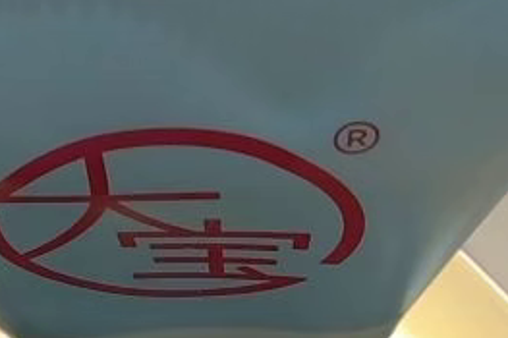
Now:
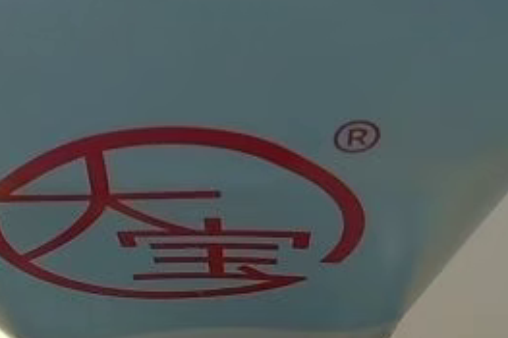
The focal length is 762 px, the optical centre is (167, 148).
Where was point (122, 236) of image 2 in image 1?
on the gripper
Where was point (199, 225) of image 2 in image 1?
on the gripper
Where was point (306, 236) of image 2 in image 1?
on the gripper
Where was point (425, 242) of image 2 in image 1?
on the gripper
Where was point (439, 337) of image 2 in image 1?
out of view
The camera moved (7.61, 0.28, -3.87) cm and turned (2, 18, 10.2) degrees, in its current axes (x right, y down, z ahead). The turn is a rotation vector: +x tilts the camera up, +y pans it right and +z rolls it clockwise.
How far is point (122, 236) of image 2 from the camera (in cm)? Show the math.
Match in image 1: it moves with the camera, so can't triangulate
Depth ≈ 7.7 cm
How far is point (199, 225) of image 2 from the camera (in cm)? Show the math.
Match in image 1: it moves with the camera, so can't triangulate
Depth ≈ 7.5 cm
